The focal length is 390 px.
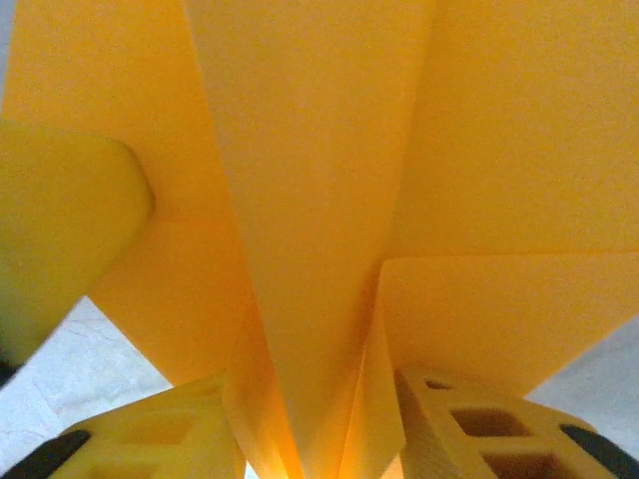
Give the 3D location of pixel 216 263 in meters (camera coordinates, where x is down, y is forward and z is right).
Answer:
(0.005, 0.082, -0.021)

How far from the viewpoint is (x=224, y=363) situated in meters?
0.092

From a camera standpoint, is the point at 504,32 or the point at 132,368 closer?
the point at 504,32

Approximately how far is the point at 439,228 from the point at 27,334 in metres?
0.067

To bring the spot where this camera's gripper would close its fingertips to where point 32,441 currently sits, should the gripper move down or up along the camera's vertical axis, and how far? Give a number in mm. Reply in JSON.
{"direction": "down", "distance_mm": 48}

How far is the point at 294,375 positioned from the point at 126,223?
42 mm

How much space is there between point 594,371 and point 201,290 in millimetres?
89

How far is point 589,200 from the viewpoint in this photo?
69 millimetres

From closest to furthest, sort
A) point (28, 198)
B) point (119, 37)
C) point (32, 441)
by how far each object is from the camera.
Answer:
1. point (28, 198)
2. point (119, 37)
3. point (32, 441)

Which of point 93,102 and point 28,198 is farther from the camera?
point 93,102

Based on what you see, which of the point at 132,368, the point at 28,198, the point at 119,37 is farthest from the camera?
the point at 132,368

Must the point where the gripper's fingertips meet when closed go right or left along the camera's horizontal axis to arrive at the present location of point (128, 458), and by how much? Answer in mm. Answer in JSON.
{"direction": "left", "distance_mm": 29}

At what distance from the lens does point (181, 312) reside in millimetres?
88

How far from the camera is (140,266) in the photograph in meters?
0.087

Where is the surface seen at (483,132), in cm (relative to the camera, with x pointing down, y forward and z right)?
(-1.9, 6.9, 3.0)

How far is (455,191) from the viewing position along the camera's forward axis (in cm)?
7.2

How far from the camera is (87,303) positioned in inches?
5.00

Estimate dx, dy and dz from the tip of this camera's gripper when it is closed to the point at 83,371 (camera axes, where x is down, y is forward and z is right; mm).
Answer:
(11, 45, -84)

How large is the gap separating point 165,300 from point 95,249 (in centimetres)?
2.8

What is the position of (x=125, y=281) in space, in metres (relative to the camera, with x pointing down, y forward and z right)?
(0.009, 0.089, -0.043)

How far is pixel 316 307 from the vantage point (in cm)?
7.1

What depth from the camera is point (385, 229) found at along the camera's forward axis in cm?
7.4

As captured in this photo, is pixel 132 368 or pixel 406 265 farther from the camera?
pixel 132 368

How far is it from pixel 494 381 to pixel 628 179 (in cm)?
4.6

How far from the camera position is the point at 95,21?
74mm

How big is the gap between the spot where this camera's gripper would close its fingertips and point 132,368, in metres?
0.073

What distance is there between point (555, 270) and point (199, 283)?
0.233 ft
